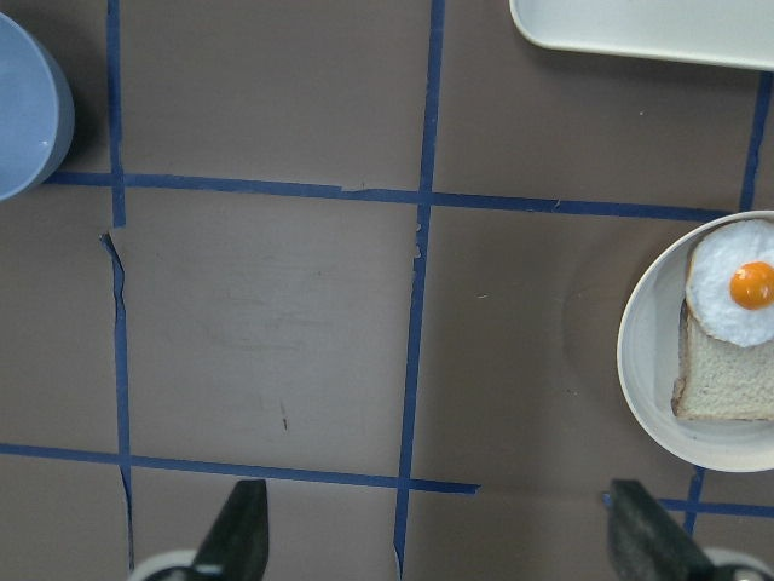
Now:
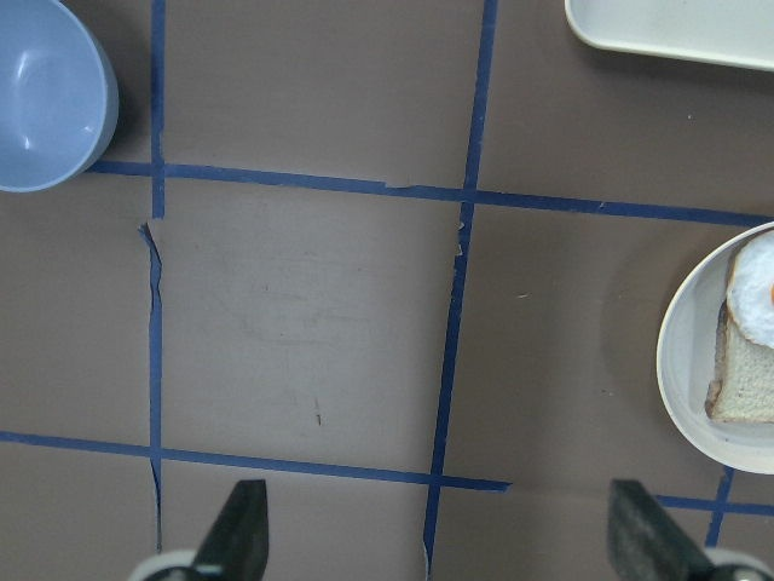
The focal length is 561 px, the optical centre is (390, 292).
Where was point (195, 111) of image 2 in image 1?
[152, 121]
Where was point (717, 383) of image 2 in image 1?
[682, 380]
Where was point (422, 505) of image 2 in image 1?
[391, 509]
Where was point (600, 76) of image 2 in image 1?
[551, 75]
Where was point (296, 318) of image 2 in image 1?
[259, 324]
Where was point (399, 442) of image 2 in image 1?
[365, 446]
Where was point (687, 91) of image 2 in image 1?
[639, 87]
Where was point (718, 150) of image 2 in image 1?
[673, 146]
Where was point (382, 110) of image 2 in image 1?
[336, 115]
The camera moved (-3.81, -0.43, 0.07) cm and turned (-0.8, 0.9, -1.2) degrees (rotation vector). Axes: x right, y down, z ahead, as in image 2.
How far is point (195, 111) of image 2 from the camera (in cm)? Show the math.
Same point in image 1: (152, 121)
Lens distortion: small
Corrected for the turn = (152, 121) rotated by (0.8, -0.9, 1.2) degrees = (144, 106)
Parallax in x = 144 − 195 = -51 px
Pixels from centre = 144 − 390 = -246 px
Depth = (focal length × move right − pixels from centre × move ahead) / parallax = (561 × (-3.81) − (-246) × 0.07) / (-51) = (-2137.41 − (-17.22)) / (-51) = -2120.19 / (-51) = 41.6 cm
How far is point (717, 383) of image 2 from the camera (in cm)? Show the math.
Same point in image 1: (682, 380)
Lens distortion: small
Corrected for the turn = (682, 380) rotated by (0.8, -0.9, 1.2) degrees = (668, 377)
Parallax in x = 668 − 717 = -49 px
Pixels from centre = 668 − 390 = 278 px
Depth = (focal length × move right − pixels from centre × move ahead) / parallax = (561 × (-3.81) − 278 × 0.07) / (-49) = (-2137.41 − 19.46) / (-49) = -2156.87 / (-49) = 44.0 cm
